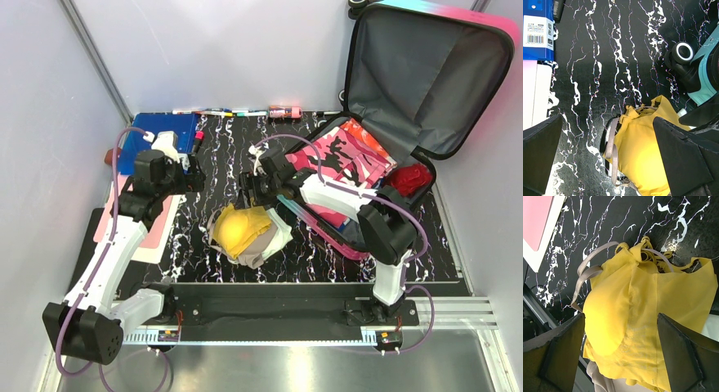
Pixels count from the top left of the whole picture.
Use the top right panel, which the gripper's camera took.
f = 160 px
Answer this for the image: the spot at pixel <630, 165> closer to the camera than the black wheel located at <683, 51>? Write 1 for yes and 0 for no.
1
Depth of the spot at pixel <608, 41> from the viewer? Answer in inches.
15.2 inches
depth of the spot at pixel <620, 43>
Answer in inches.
15.5 inches
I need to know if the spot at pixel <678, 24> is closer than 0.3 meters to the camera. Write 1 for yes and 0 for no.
0
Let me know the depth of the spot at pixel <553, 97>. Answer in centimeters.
33.2 centimeters
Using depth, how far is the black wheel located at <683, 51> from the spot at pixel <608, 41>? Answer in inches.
7.1 inches
